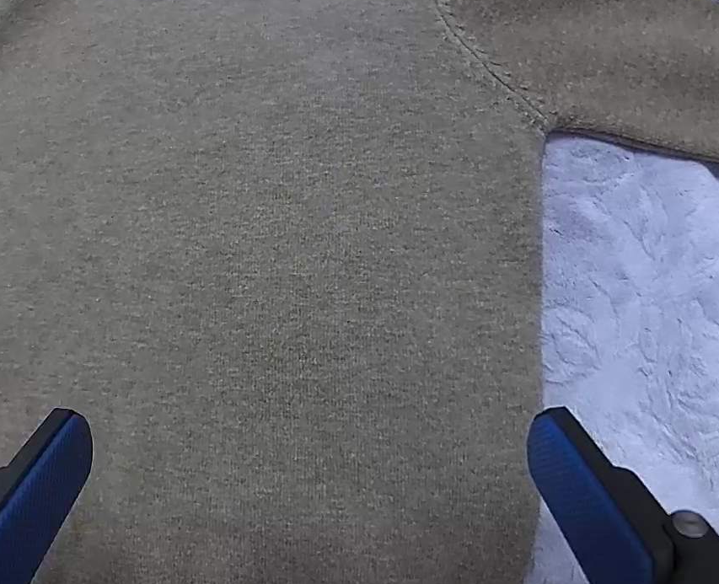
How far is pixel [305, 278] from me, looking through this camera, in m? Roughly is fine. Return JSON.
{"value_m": 0.24}
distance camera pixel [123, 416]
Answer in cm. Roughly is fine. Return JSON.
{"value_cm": 24}
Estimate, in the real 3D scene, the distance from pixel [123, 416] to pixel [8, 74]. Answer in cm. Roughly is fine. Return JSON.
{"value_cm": 24}
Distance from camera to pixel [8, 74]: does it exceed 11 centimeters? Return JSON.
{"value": true}
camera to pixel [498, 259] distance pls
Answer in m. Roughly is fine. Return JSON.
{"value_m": 0.24}
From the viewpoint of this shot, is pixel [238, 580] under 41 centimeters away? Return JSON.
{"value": true}
